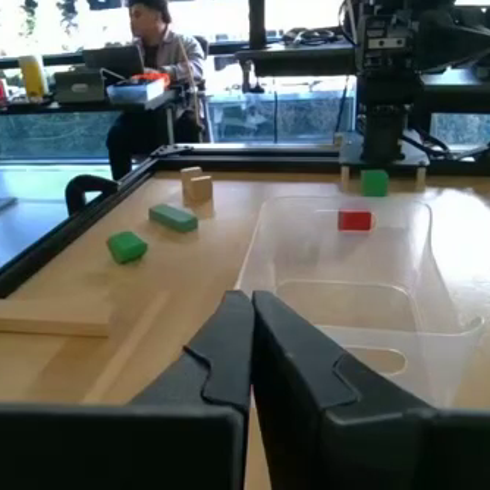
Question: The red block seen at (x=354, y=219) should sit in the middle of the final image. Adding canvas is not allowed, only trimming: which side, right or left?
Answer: Left.

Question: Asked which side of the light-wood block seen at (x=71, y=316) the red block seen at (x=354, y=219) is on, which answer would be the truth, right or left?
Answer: Right.

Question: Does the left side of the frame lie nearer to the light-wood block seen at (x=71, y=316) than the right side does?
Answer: Yes.

